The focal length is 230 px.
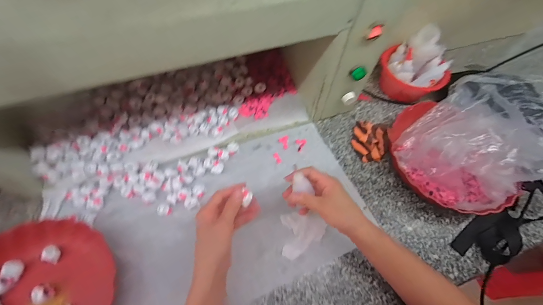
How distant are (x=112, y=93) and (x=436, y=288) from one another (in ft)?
2.12

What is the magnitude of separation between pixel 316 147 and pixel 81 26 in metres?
0.42

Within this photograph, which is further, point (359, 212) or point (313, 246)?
point (313, 246)

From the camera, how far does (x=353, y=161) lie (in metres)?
0.50

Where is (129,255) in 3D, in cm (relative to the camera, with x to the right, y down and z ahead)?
(-24.6, 17.8, 40.0)

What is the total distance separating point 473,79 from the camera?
1.630 feet

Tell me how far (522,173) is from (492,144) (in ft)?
0.28

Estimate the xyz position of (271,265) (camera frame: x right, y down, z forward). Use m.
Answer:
(0.000, 0.195, 0.400)

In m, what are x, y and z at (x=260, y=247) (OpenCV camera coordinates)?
(-0.019, 0.169, 0.411)

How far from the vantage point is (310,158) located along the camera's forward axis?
0.51 meters

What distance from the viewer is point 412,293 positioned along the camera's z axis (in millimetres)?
338

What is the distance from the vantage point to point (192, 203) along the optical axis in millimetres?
434

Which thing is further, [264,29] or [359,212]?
[359,212]

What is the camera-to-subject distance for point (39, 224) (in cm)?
37.8

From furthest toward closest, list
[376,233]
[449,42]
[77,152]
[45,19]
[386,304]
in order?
[449,42] → [77,152] → [386,304] → [376,233] → [45,19]

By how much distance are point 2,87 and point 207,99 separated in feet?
1.04

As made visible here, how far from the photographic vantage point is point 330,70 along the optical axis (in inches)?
16.22

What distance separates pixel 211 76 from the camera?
1.756ft

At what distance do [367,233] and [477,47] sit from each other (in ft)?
2.53

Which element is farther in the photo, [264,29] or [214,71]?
[214,71]

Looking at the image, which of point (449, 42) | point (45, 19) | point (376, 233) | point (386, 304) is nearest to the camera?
point (45, 19)

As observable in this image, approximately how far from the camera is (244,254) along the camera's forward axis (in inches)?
15.82

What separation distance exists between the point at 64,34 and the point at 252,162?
0.33 metres
